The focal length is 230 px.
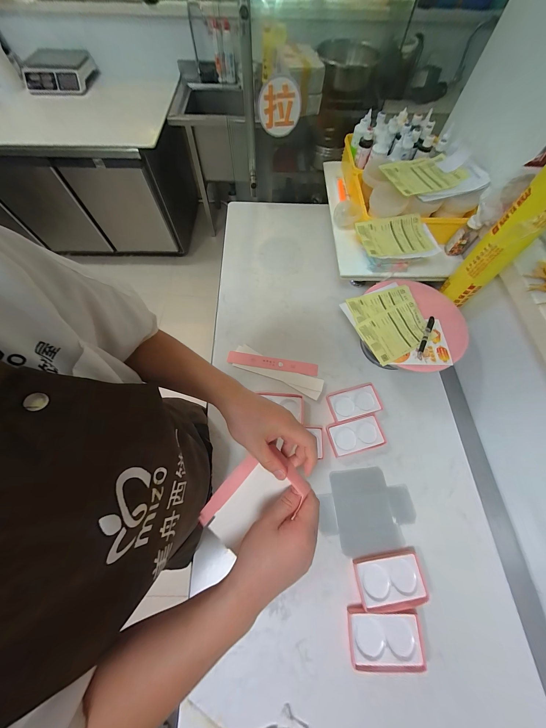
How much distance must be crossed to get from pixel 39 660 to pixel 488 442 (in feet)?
2.935

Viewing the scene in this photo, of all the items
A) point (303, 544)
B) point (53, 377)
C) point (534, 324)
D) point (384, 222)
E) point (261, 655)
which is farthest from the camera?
point (384, 222)

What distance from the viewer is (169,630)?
247 mm

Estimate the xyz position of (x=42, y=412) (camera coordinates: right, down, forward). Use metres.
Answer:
(-0.181, 0.038, 0.180)

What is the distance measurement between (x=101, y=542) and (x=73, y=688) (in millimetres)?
102

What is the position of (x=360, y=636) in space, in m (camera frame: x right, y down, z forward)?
(0.179, 0.556, 0.469)

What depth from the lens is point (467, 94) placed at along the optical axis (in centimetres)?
72.7

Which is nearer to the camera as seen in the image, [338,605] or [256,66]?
[338,605]

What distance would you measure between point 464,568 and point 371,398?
1.386 ft

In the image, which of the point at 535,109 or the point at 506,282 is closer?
the point at 506,282

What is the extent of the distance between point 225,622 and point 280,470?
15.9 centimetres

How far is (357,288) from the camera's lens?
83.7 cm

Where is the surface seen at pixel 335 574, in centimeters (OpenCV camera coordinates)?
(14.2, 47.4, 51.8)

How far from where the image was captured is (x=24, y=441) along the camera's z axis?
0.172 metres

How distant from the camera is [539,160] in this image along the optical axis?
1.580 feet

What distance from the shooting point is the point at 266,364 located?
0.714m

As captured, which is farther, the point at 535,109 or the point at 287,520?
the point at 535,109

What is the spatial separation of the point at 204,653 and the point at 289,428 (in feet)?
0.798

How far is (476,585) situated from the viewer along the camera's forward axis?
0.511 m

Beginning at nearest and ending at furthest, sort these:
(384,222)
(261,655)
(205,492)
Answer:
(205,492) < (261,655) < (384,222)

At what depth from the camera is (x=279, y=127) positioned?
81.4 centimetres

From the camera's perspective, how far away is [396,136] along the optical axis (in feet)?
2.458

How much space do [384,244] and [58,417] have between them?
2.490 feet
